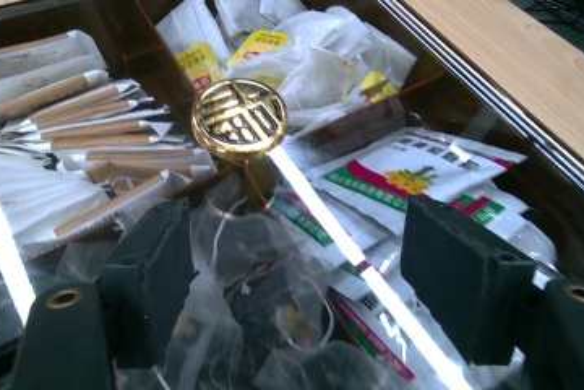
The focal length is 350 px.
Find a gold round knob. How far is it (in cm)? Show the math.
Pixel: (240, 109)
Edge pixels: (192, 120), (286, 120)
Size in the image = 286 - 192 = 94 px
Actual size ≈ 3.2 cm
Depth = focal length · actual size / size in the image = 350 · 3.2 / 94 = 11.9 cm
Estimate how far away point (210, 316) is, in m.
0.116
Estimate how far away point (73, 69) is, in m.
0.177
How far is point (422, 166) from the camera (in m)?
0.163
